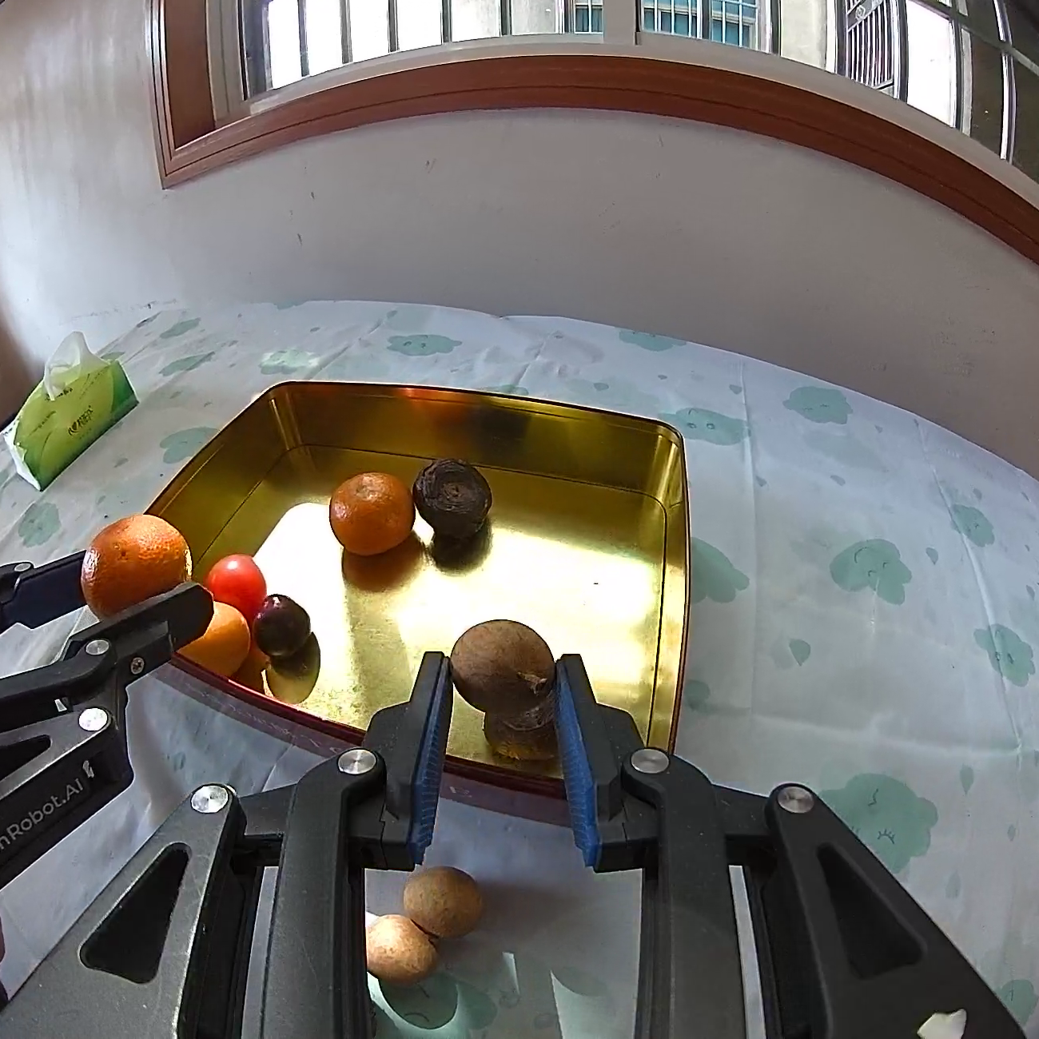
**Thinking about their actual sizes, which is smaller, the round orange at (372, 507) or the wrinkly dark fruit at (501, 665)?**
wrinkly dark fruit

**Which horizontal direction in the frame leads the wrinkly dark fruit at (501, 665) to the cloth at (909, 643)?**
right

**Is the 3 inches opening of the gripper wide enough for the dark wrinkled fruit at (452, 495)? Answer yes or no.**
Yes.

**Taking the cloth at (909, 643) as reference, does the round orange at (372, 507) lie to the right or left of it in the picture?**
left

